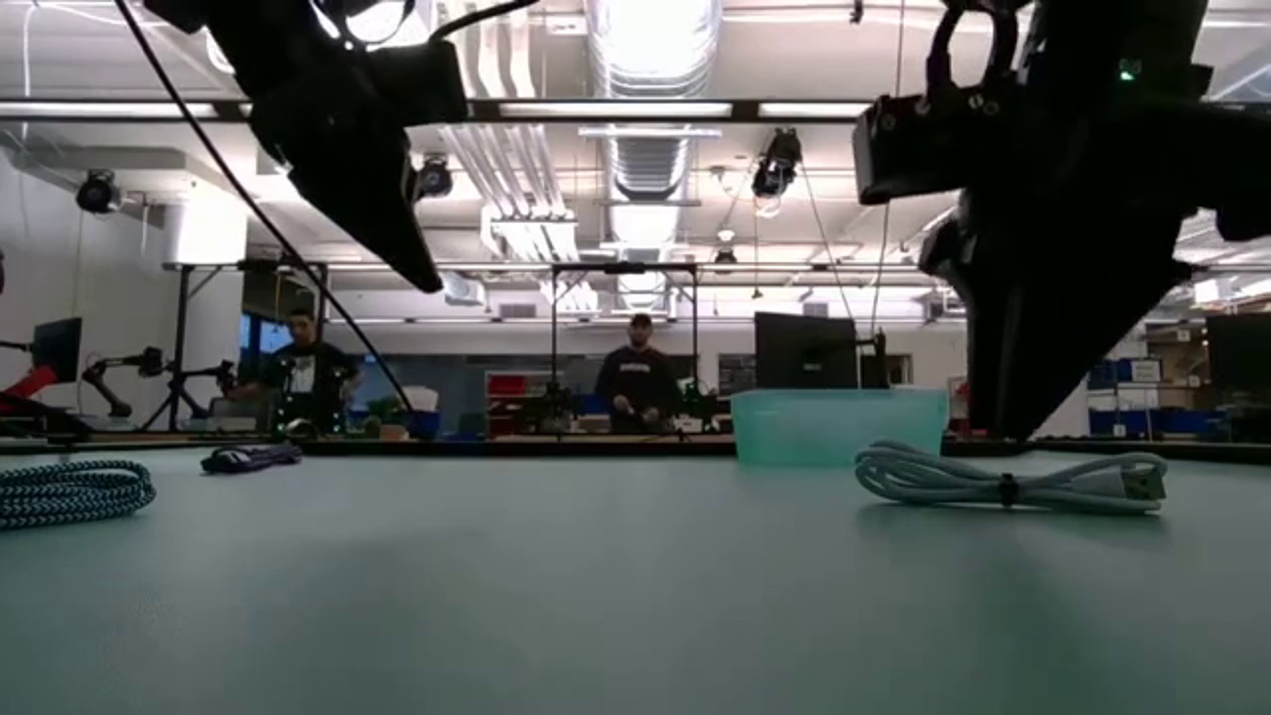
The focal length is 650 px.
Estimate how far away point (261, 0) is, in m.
0.343
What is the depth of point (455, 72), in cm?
37.1
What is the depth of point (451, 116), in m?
0.409
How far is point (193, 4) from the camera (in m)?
0.350
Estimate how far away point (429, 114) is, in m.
0.398
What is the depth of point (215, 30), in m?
0.349
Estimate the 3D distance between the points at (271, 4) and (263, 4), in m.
0.004
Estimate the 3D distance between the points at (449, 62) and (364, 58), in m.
0.046
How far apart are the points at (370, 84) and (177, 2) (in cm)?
16.1
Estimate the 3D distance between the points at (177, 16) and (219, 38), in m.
0.041
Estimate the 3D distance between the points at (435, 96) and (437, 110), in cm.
2.1
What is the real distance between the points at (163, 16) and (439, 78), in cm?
15.4
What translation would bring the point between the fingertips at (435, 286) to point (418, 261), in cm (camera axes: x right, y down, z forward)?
-0.6, -1.3, -1.5
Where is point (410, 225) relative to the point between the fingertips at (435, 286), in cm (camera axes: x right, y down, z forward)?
-0.8, -3.3, -2.1
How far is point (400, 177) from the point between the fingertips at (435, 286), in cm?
6.6
